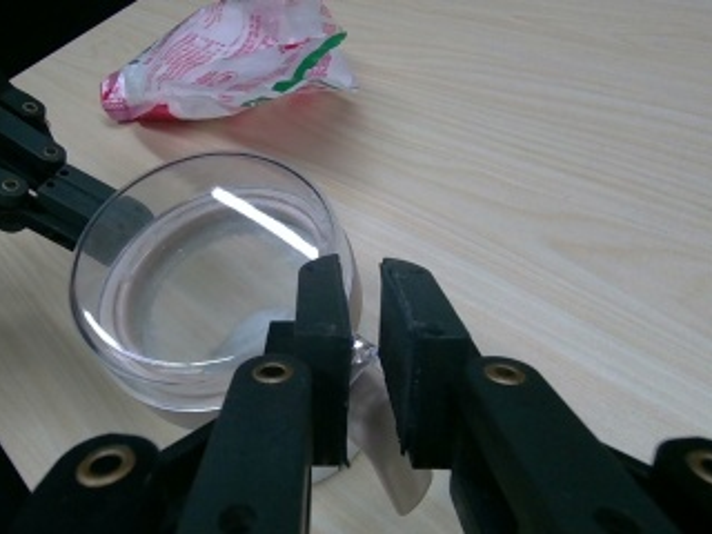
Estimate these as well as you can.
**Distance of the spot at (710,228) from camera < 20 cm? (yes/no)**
no

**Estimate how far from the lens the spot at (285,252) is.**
roughly 15.4 cm

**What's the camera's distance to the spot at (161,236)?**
roughly 15.8 cm

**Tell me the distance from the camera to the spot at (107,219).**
roughly 15.0 cm

